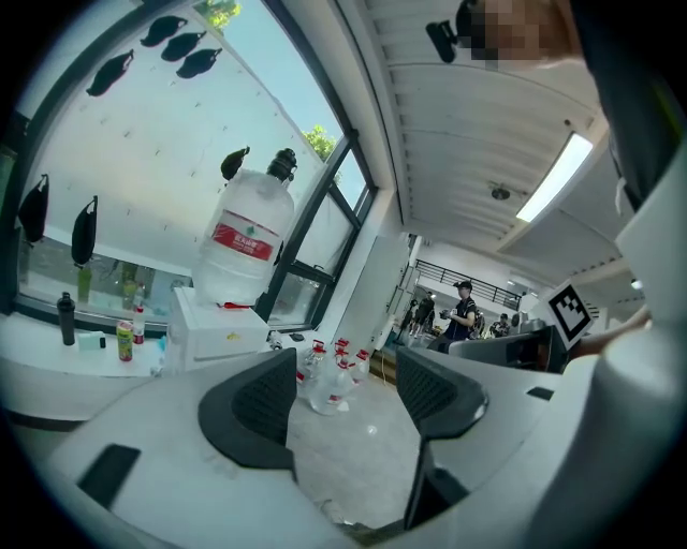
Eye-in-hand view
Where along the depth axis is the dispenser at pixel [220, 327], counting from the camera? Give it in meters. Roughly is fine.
0.4

